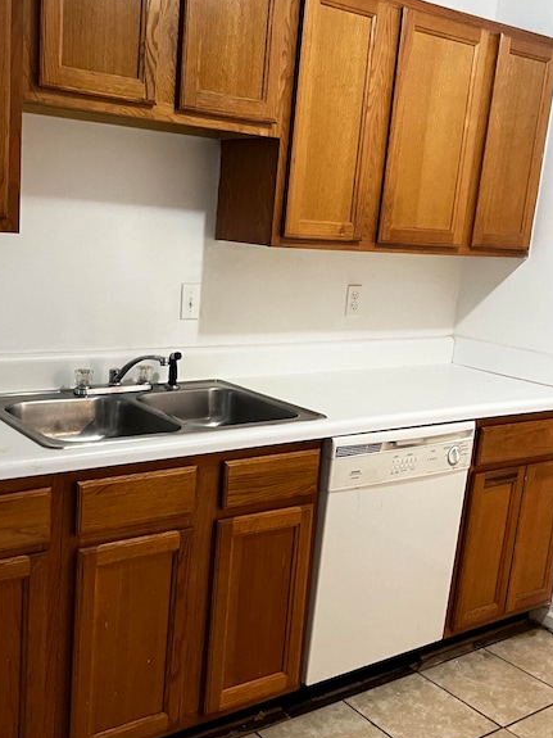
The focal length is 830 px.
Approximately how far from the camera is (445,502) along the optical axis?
277 centimetres

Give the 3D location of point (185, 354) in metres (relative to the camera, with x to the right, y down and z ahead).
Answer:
(-0.31, -0.05, 2.77)

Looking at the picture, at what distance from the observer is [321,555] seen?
2.44 m

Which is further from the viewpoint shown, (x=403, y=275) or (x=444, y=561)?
(x=403, y=275)

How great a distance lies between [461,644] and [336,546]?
97 centimetres

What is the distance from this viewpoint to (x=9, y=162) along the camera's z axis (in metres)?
2.01

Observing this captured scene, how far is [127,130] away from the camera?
252 centimetres

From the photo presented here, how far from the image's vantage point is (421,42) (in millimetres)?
2783

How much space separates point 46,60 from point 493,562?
224 cm

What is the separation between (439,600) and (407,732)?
47 cm

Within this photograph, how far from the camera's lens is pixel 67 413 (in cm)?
244

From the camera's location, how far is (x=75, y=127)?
2.41 m

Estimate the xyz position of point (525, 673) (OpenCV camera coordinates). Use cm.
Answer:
(88, 108, 299)

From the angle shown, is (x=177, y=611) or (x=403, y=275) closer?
(x=177, y=611)

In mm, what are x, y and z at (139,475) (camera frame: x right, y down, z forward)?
(-338, 262, 2016)

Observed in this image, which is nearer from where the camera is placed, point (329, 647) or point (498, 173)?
point (329, 647)

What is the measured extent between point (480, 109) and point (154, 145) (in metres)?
1.21

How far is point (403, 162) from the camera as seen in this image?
284 centimetres

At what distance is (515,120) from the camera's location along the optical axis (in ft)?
10.3

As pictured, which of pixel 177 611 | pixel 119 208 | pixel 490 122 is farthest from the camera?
pixel 490 122

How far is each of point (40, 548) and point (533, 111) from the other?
2434 mm

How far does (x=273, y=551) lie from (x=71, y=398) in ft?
2.45

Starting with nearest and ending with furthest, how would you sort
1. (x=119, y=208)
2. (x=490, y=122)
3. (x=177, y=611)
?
(x=177, y=611) → (x=119, y=208) → (x=490, y=122)
